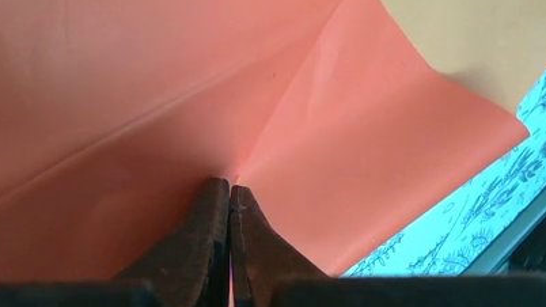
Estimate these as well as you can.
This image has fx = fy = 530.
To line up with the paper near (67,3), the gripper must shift left.
